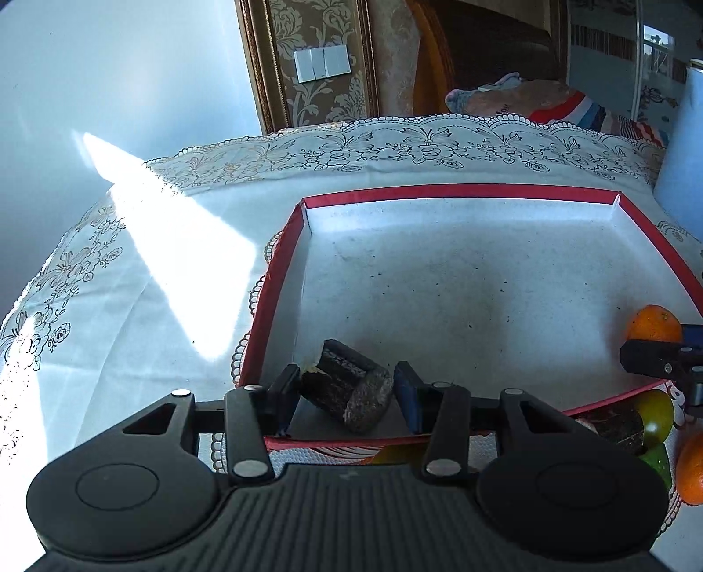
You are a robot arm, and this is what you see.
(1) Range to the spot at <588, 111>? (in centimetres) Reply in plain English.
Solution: The spot at <588, 111> sits 115.5 centimetres from the camera.
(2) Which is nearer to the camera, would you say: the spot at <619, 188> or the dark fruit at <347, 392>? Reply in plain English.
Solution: Of the spot at <619, 188> and the dark fruit at <347, 392>, the one in front from the camera's view is the dark fruit at <347, 392>.
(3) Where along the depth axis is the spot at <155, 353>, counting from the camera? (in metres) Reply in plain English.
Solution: Relative to the camera, the spot at <155, 353> sits at a depth of 0.198 metres.
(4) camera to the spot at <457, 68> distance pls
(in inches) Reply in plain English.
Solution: Along the camera's viewing axis, the spot at <457, 68> is 36.3 inches out.
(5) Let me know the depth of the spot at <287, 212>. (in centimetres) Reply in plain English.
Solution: The distance between the lens and the spot at <287, 212> is 30.5 centimetres.
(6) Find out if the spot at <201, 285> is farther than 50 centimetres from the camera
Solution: nope
